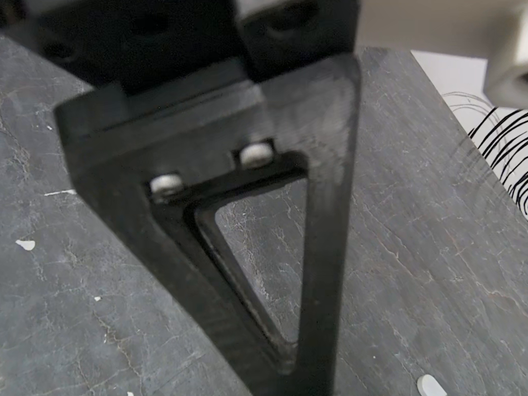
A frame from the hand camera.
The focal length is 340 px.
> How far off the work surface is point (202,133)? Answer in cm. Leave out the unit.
18.8
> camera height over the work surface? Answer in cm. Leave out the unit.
23.6
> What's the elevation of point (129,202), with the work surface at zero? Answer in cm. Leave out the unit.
17.1
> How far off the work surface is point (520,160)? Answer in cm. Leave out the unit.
2.2
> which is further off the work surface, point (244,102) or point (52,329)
point (244,102)
